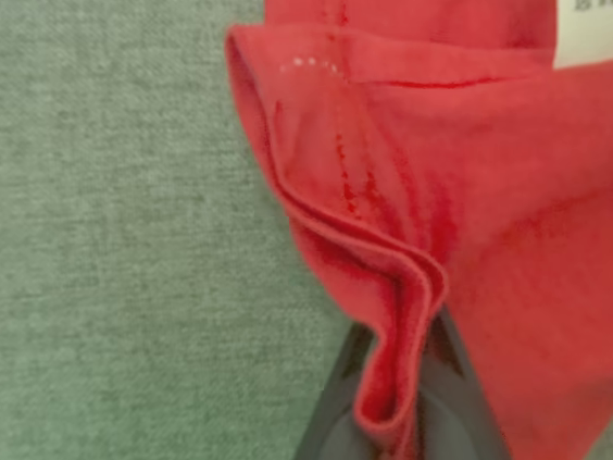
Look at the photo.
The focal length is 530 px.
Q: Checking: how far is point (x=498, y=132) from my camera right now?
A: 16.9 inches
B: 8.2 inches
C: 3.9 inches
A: C
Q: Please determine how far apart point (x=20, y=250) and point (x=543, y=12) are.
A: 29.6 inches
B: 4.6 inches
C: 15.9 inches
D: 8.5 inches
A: B
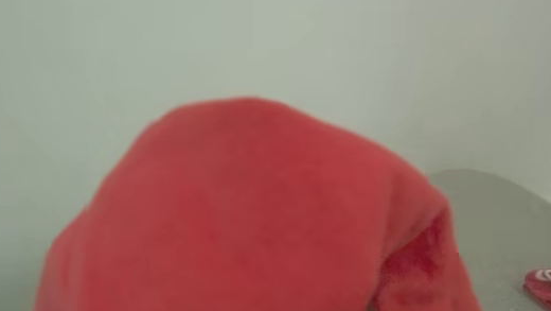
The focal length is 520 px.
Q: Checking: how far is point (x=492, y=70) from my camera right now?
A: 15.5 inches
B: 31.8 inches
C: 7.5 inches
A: B
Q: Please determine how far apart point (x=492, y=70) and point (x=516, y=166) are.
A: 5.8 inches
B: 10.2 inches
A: B
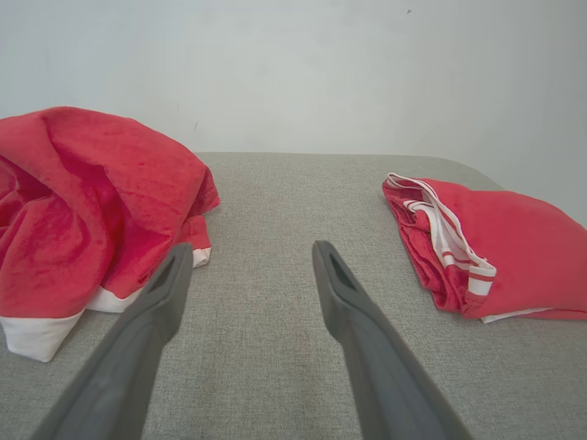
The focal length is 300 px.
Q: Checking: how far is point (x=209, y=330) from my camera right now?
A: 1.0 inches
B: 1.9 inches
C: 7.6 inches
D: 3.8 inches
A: C
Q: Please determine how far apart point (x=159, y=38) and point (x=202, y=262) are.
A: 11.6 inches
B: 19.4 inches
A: B
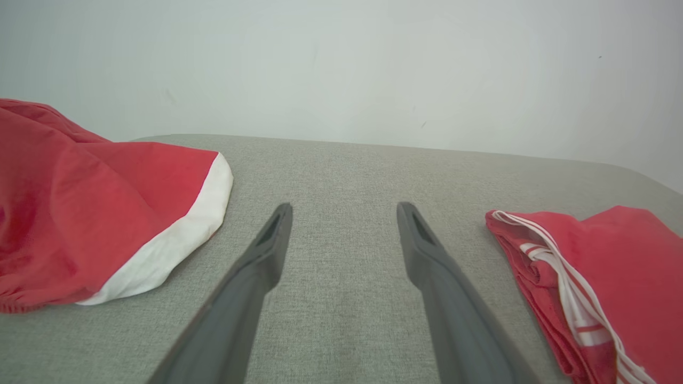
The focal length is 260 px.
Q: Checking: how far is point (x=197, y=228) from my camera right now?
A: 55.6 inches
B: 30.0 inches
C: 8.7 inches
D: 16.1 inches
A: C
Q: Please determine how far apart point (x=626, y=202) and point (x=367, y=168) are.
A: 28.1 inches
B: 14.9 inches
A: B
